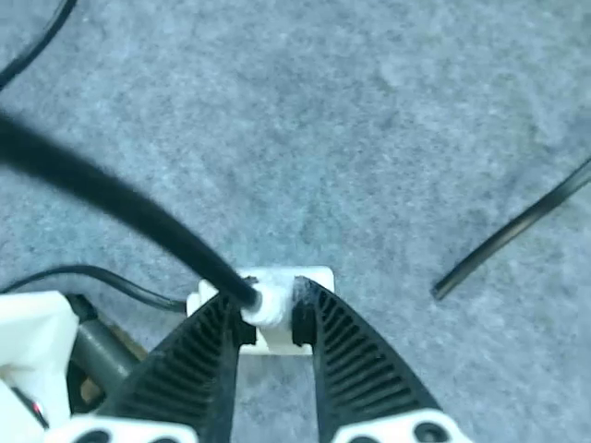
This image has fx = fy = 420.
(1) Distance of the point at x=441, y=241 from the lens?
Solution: 0.203 m
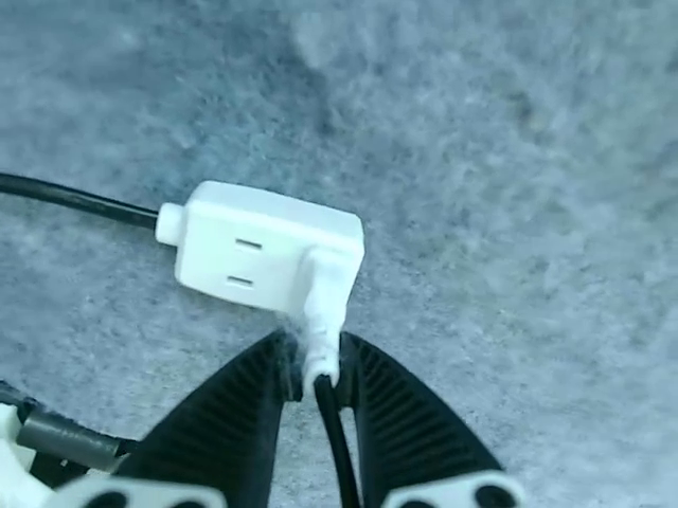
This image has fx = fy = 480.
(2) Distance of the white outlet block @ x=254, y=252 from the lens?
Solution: 0.138 m
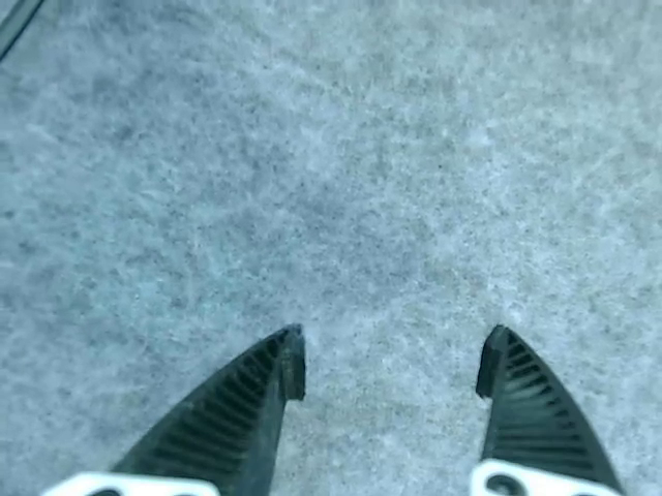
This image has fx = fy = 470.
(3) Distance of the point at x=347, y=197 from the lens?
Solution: 0.144 m
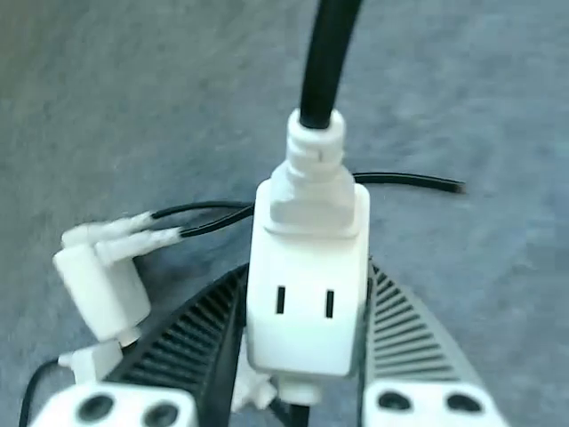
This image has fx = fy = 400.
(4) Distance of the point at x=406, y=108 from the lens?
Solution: 0.169 m
